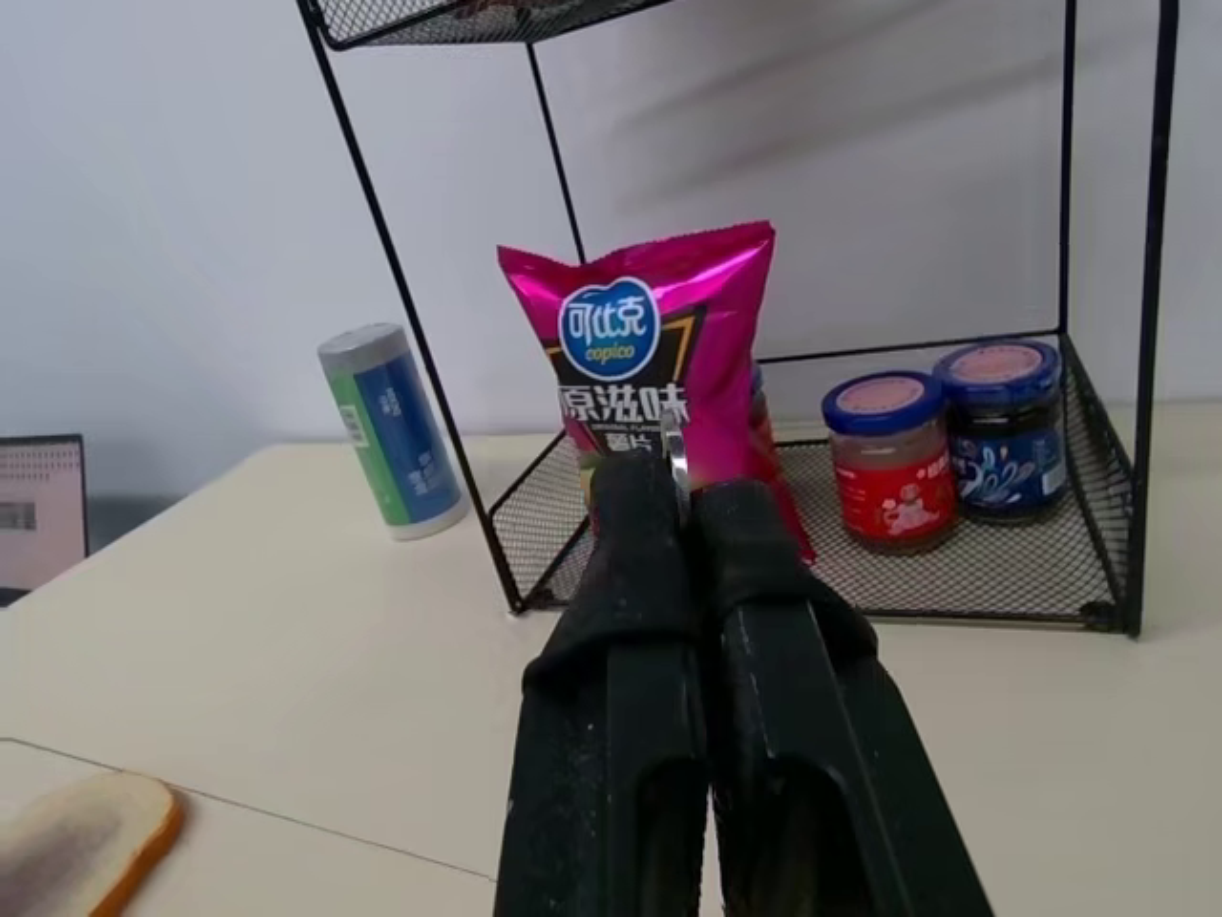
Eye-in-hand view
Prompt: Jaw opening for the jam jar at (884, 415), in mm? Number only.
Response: 52

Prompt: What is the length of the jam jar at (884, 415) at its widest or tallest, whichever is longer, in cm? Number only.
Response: 9.1

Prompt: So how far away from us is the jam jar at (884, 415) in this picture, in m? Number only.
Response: 0.350

